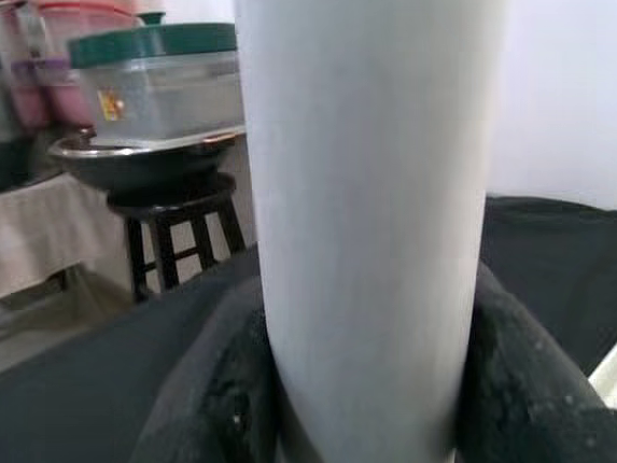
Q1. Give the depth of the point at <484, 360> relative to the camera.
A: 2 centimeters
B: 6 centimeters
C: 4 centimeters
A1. B

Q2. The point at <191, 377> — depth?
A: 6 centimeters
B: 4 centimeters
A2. A

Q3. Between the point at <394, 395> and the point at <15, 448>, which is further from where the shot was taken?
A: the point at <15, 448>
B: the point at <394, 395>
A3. A

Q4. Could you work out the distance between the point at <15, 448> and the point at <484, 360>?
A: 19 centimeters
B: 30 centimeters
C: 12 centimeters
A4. B

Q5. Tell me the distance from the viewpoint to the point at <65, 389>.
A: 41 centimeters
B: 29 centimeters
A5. B

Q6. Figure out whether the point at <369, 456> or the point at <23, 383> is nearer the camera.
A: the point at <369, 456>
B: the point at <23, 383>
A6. A

